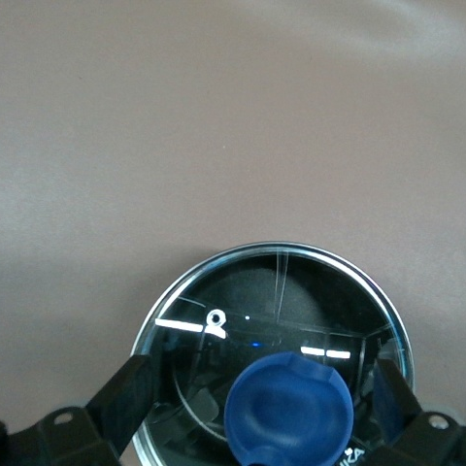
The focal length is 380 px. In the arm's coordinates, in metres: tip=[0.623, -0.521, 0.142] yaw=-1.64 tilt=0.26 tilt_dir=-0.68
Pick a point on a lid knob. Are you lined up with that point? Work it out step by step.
Lid knob: pixel (290, 413)
Going straight down, the gripper lands at: (263, 376)
Gap right in the image ≈ 0.012 m
Gap up in the image ≈ -0.016 m
Image right, in the arm's axes = (cos(yaw), sin(yaw)) = (cos(-1.64), sin(-1.64)) = (-0.069, -0.998)
Image up, in the arm's axes = (-sin(yaw), cos(yaw)) = (0.998, -0.069)
Move = gap right · image right + gap up · image up = 0.012 · (-0.069, -0.998) + (-0.016) · (0.998, -0.069) = (-0.017, -0.011) m
Goal = tip + move = (0.623, -0.521) + (-0.017, -0.011) = (0.606, -0.532) m
Length of the move = √((-0.017)² + (-0.011)²) = 0.02025 m
Lined up (within 0.02 m)? 0.02025 ≥ 0.02, so no
